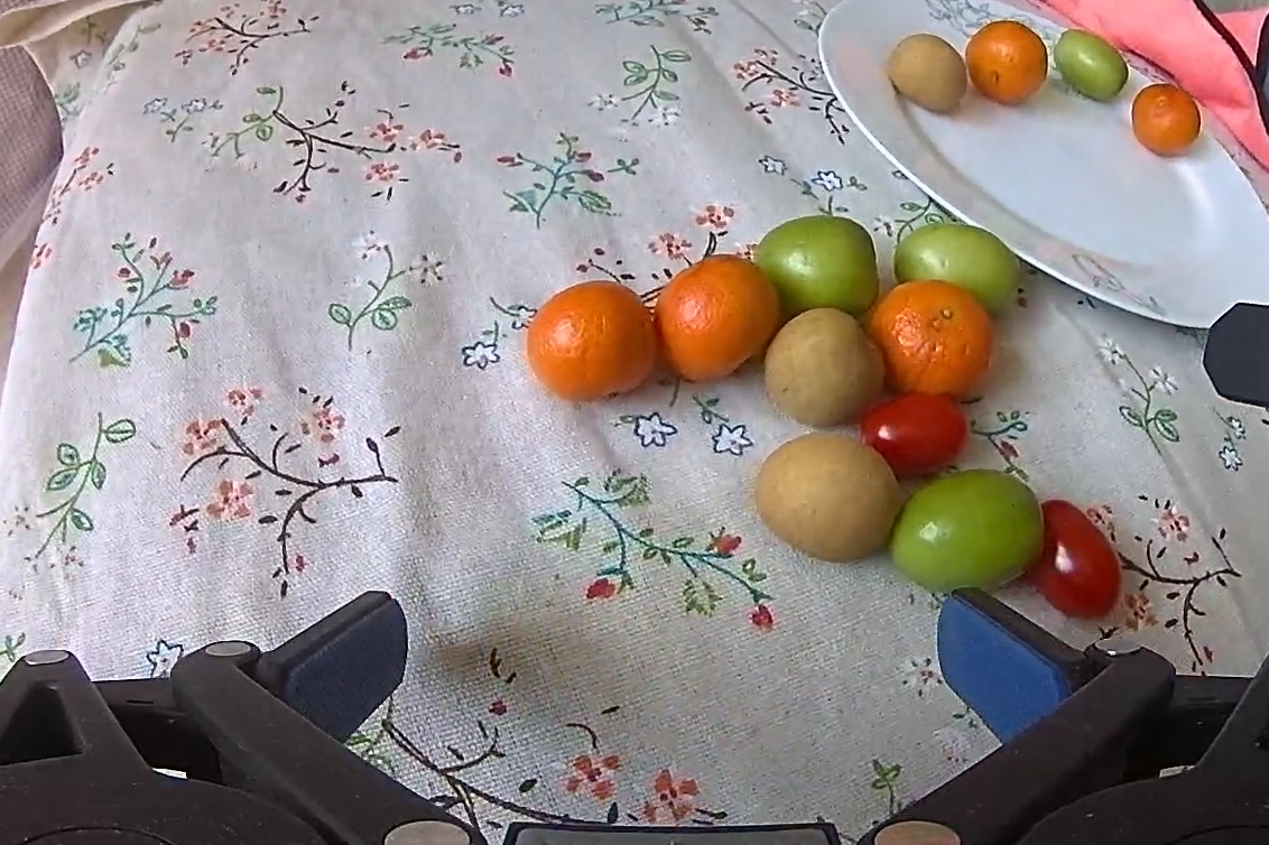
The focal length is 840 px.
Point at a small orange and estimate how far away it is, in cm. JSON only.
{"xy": [590, 343], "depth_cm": 18.3}
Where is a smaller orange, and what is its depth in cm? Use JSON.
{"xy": [720, 307], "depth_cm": 18.9}
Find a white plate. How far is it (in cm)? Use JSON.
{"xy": [1175, 241], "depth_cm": 27.2}
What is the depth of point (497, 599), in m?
0.170
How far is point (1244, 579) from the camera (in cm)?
19.3
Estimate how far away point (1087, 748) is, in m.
0.072
